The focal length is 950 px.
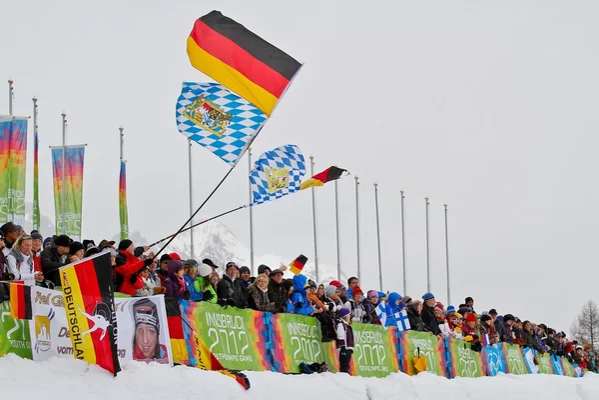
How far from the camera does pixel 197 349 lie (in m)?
13.4

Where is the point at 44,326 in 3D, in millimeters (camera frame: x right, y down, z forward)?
(-2970, 1471, 11055)

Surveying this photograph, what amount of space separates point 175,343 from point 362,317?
6972 mm

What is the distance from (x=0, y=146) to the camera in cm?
2375

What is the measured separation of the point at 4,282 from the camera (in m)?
10.6

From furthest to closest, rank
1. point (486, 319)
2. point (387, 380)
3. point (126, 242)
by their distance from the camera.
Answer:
point (486, 319) > point (387, 380) > point (126, 242)

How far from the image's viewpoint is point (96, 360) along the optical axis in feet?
36.5

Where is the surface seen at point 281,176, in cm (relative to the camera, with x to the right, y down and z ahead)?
(-36, -46, 1861)

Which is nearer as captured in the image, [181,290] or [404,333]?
[181,290]

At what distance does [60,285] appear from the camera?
12.1m

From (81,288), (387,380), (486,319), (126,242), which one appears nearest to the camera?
(81,288)

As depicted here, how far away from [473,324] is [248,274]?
10058mm

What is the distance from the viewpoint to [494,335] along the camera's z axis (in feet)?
85.8

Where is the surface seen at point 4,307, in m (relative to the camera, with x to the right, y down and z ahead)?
(-3.30, 1.20, 10.62)

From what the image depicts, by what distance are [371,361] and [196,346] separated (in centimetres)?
584

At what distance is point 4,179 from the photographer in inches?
930

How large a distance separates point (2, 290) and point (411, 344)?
37.8 feet

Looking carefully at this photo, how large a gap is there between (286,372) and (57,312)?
533 cm

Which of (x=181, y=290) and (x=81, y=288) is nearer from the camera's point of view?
(x=81, y=288)

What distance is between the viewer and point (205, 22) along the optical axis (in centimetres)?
1524

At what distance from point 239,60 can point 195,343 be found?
463 centimetres

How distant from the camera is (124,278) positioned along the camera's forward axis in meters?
12.9

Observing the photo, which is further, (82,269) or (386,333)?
(386,333)
